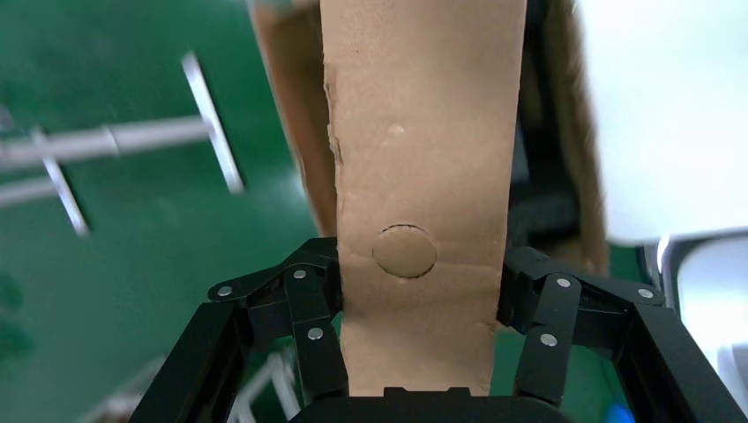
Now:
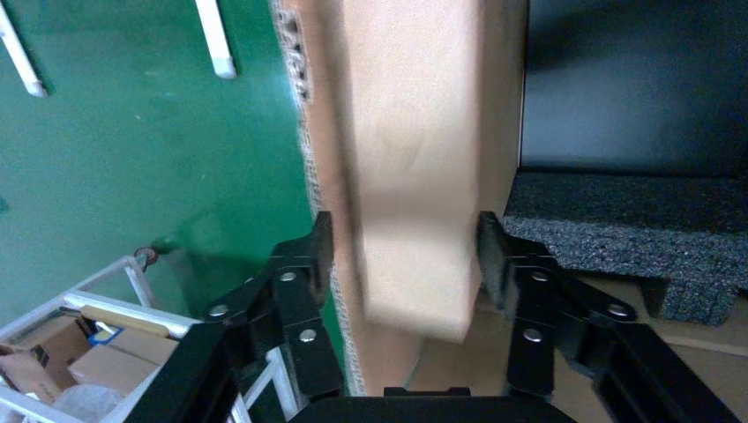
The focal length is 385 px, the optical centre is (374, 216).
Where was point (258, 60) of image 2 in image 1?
[258, 172]
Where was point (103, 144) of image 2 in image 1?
[136, 263]
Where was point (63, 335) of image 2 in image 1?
out of view
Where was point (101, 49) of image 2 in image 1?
[136, 188]
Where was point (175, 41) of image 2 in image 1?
[192, 172]
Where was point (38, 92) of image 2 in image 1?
[82, 229]
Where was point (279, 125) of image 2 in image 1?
[277, 218]
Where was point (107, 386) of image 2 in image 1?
out of view
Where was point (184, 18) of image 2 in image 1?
[199, 155]
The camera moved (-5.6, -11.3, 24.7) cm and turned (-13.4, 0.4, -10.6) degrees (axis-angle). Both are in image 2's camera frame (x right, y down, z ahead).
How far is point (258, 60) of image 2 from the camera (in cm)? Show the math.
In image 1: (258, 172)
Lens distortion: small
With the camera's turn undone = (258, 172) rotated by (13.4, -0.4, 10.6) degrees = (267, 54)
Parallax in x = 267 - 258 = 9 px, too small to triangulate
Depth: about 92.0 cm
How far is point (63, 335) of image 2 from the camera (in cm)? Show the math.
In image 1: out of view, so can't triangulate
Depth: about 118.2 cm
